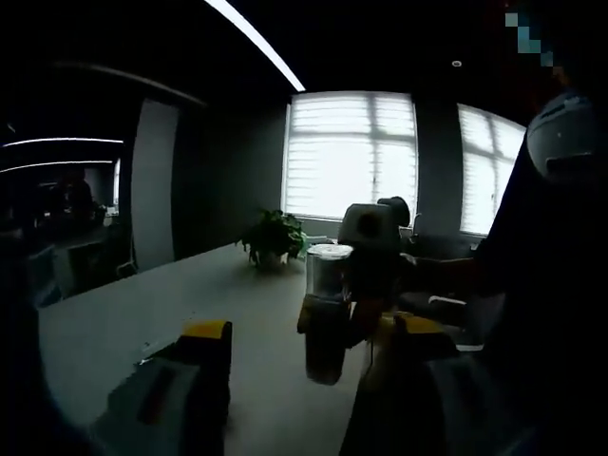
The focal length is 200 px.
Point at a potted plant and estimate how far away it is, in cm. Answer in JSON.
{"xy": [273, 241], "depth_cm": 109.5}
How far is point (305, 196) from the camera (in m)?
2.656
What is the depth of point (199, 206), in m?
2.895
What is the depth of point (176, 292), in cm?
74.4
